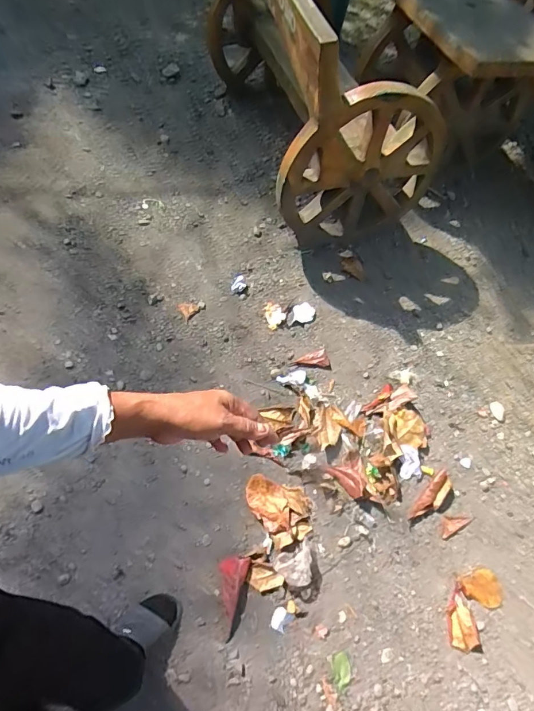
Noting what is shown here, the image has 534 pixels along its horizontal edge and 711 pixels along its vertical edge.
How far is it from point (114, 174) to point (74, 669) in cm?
169.6

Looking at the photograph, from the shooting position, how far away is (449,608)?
1.16 meters

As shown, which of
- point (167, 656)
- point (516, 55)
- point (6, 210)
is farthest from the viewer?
point (6, 210)

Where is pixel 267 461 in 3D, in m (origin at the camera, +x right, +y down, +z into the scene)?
(0.006, 0.306, 1.296)

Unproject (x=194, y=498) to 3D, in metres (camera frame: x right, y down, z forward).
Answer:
(-0.193, 0.388, 1.236)

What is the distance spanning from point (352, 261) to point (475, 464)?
880 mm

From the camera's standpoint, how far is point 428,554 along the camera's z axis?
3.995 feet

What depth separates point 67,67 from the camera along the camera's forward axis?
2.17 m

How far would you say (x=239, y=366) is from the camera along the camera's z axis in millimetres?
1468

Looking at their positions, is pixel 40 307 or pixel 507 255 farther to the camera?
pixel 507 255

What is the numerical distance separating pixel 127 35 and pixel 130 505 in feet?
7.89

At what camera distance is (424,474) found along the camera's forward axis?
4.329 ft

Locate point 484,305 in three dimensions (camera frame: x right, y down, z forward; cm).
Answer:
(88.6, -20.7, 166.3)

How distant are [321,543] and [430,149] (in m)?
1.36

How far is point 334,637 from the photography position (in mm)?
1118

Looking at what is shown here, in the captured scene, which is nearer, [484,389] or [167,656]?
[167,656]

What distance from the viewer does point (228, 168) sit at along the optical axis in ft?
6.36

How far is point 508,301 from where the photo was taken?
5.535ft

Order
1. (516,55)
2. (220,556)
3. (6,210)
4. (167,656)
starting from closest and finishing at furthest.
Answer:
(167,656)
(220,556)
(516,55)
(6,210)

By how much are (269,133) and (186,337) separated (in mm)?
1199

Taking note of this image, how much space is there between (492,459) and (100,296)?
4.722ft

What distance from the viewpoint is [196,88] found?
7.133ft

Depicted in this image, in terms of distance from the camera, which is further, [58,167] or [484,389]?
[58,167]
